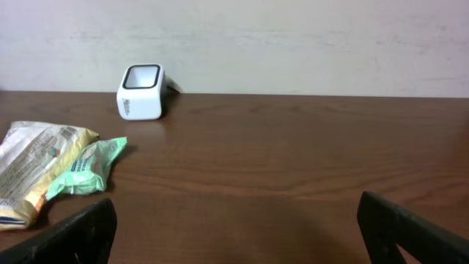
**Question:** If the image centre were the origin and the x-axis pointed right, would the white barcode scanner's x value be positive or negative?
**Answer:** negative

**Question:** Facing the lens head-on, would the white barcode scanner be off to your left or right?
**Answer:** right

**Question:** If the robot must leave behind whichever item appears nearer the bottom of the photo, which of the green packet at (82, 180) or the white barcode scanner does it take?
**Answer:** the white barcode scanner

